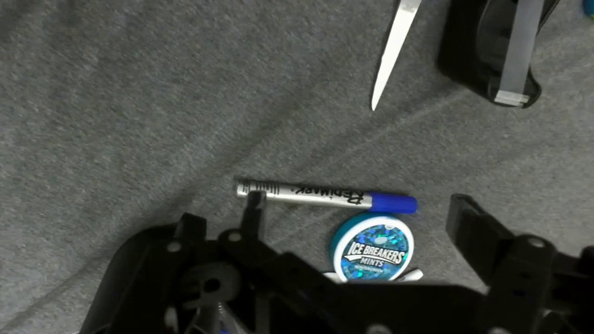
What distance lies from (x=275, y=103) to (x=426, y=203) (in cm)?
17.7

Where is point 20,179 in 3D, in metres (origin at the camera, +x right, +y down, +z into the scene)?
(-0.193, 0.008, 0.239)

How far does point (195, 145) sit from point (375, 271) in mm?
195

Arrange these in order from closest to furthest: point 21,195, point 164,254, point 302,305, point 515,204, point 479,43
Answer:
point 302,305
point 164,254
point 479,43
point 21,195
point 515,204

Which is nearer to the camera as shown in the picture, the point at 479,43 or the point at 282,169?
the point at 479,43

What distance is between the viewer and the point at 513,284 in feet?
0.287

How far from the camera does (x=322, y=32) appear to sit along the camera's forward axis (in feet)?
0.809

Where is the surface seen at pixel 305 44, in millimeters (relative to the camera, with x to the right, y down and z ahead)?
(6, -90, 247)

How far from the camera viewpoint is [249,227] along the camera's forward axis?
0.409 feet

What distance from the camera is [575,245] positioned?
402mm

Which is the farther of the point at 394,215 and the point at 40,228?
the point at 394,215

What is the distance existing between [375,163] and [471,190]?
4.37 inches

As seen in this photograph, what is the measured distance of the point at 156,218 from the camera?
272 millimetres

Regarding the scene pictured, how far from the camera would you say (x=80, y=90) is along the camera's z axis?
22.6 cm

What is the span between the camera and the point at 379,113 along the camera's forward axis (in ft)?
0.919

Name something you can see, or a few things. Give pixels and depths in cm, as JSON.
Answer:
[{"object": "blue-capped marker", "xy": [311, 195], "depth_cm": 28.1}, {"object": "cup", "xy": [123, 264], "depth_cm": 23.6}, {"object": "mint tin", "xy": [375, 248], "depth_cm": 30.5}]

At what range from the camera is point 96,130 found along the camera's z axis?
0.779 ft

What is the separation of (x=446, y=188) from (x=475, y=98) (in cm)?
8.6
